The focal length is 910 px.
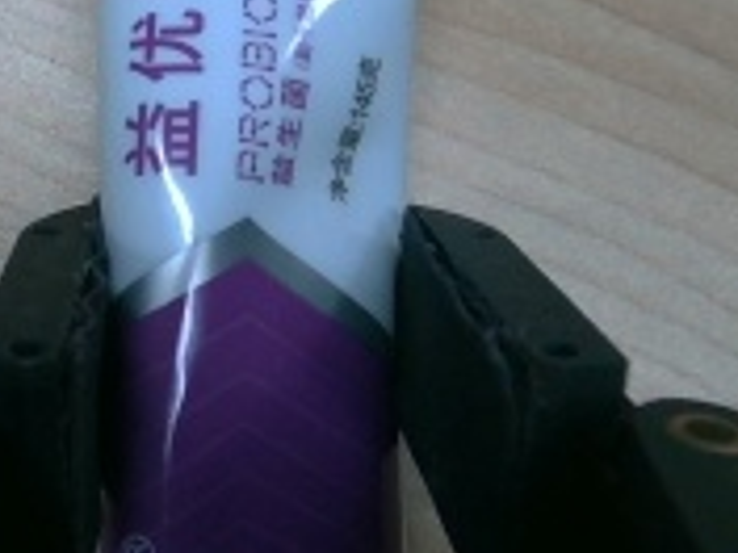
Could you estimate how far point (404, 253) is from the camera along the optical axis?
0.296 ft

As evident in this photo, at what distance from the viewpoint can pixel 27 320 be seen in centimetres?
7.0

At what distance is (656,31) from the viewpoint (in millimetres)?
126

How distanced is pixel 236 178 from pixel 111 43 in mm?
19

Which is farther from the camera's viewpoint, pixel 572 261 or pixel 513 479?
pixel 572 261

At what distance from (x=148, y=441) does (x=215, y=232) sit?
2.0 centimetres

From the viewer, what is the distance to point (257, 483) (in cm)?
8.0

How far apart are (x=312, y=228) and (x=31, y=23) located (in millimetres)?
53

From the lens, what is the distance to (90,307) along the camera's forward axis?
7.7 cm

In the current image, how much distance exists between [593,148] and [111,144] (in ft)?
0.21

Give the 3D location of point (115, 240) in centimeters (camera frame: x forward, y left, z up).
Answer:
(8.4, 2.4, 0.3)

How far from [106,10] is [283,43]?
1.8 centimetres

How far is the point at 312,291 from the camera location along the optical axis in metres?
0.08

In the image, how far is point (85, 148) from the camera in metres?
0.11

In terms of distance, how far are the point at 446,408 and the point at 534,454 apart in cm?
1.2

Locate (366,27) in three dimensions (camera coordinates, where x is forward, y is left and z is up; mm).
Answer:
(87, 0, 24)

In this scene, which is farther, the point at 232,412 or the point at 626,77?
the point at 626,77

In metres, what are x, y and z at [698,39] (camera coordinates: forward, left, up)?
(0.127, -0.041, 0.031)

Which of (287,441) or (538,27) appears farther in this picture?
(538,27)

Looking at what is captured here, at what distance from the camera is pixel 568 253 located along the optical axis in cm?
12.1

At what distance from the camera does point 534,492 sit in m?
0.07
